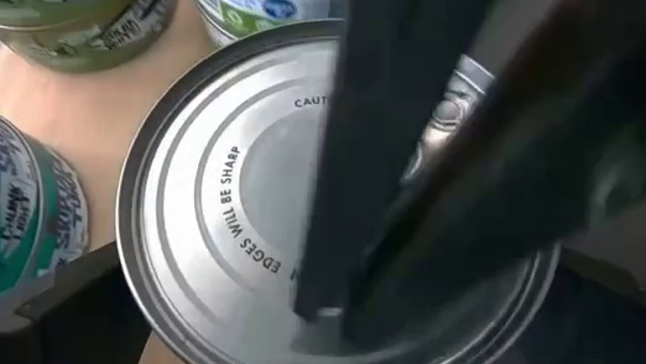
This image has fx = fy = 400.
depth of the dark bar seen at (x=386, y=126)
Answer:
About 1.8 inches
State the up/down offset of the dark bar seen at (x=386, y=126) from the gripper's pointing line in the gripper frame.
Answer:
1.7 inches up
